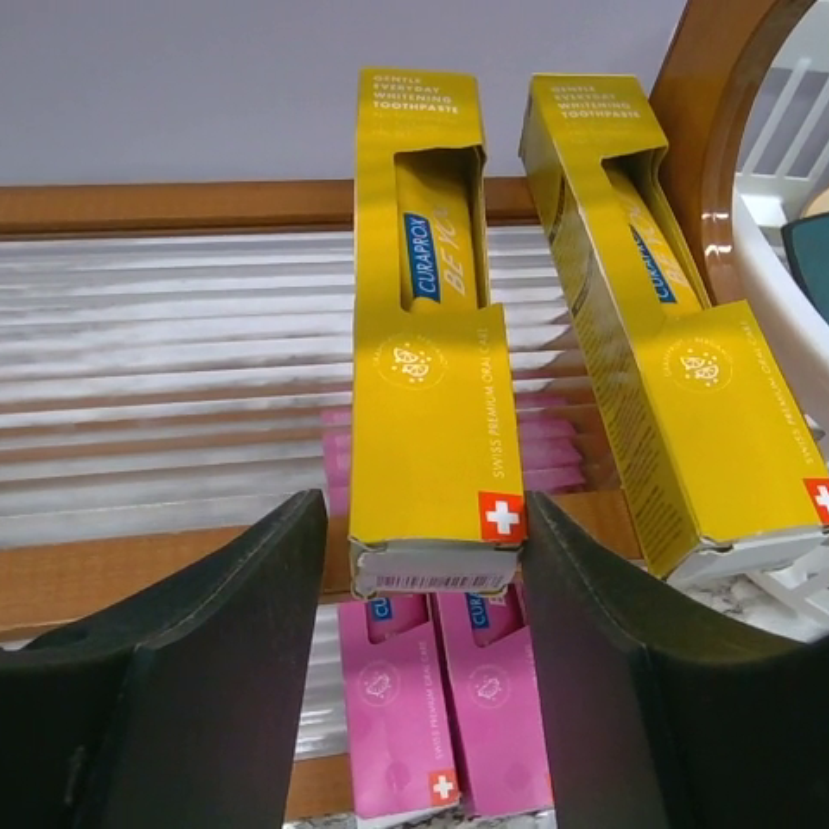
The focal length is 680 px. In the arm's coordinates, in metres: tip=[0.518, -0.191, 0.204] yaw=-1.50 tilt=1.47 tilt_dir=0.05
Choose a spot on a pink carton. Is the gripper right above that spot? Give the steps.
Pink carton: pixel (399, 738)
Going straight down, the gripper lands at: (416, 507)
Gap right in the image ≈ 0.005 m, ignoring height (the point only appears left of the landing spot because of the viewpoint)
Gap up in the image ≈ -0.027 m
Image right, in the arm's axes = (cos(yaw), sin(yaw)) = (cos(-1.50), sin(-1.50)) = (0.071, -0.997)
Image up, in the arm's axes = (-sin(yaw), cos(yaw)) = (0.997, 0.071)
Move = gap right × image right + gap up × image up = 0.005 × (0.071, -0.997) + (-0.027) × (0.997, 0.071) = (-0.027, -0.007) m
Goal = tip + move = (0.518, -0.191) + (-0.027, -0.007) = (0.491, -0.198) m
Length of the move = √((-0.027)² + (-0.007)²) = 0.028 m
Lined up (within 0.02 m)? 0.028 ≥ 0.02, so no
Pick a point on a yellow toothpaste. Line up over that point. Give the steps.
Yellow toothpaste: pixel (434, 215)
Going straight down, the gripper lands at: (416, 507)
Gap right in the image ≈ 0.003 m
Gap up in the image ≈ 0.082 m
Image right, in the arm's axes = (cos(yaw), sin(yaw)) = (cos(-1.50), sin(-1.50)) = (0.071, -0.997)
Image up, in the arm's axes = (-sin(yaw), cos(yaw)) = (0.997, 0.071)
Move = gap right × image right + gap up × image up = 0.003 × (0.071, -0.997) + 0.082 × (0.997, 0.071) = (0.082, 0.003) m
Goal = tip + move = (0.518, -0.191) + (0.082, 0.003) = (0.600, -0.188) m
Length of the move = √(0.082² + 0.003²) = 0.082 m
Lined up to begin with (within 0.02 m)? 0.082 ≥ 0.02, so no
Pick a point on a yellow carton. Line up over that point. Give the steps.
Yellow carton: pixel (729, 491)
Going straight down, the gripper lands at: (416, 507)
Gap right in the image ≈ 0.066 m
Gap up in the image ≈ 0.000 m
Image right, in the arm's axes = (cos(yaw), sin(yaw)) = (cos(-1.50), sin(-1.50)) = (0.071, -0.997)
Image up, in the arm's axes = (-sin(yaw), cos(yaw)) = (0.997, 0.071)
Move = gap right × image right + gap up × image up = 0.066 × (0.071, -0.997) + 0.000 × (0.997, 0.071) = (0.005, -0.066) m
Goal = tip + move = (0.518, -0.191) + (0.005, -0.066) = (0.523, -0.257) m
Length of the move = √(0.005² + (-0.066)²) = 0.066 m
Lined up to begin with (within 0.02 m)? 0.066 ≥ 0.02, so no
